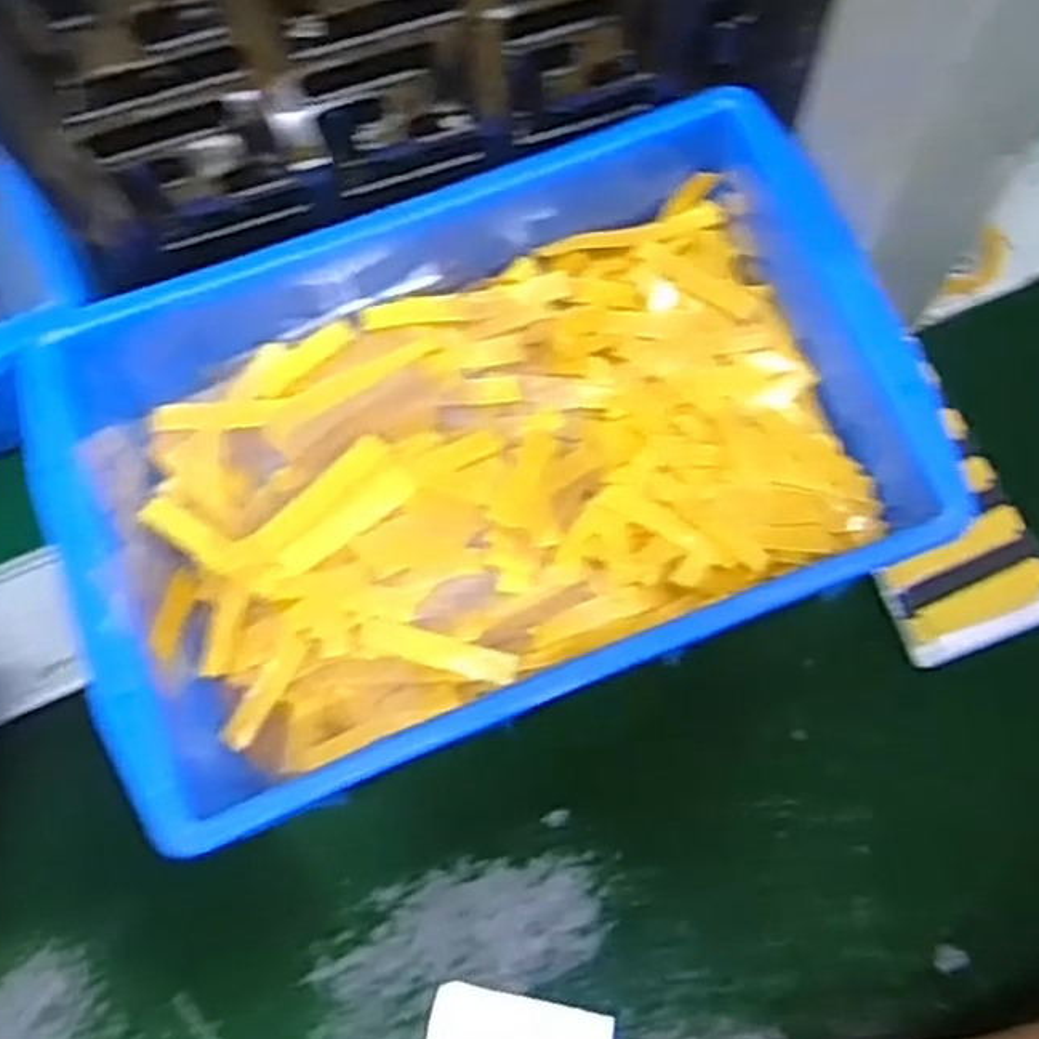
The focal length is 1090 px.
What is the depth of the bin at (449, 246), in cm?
28.8
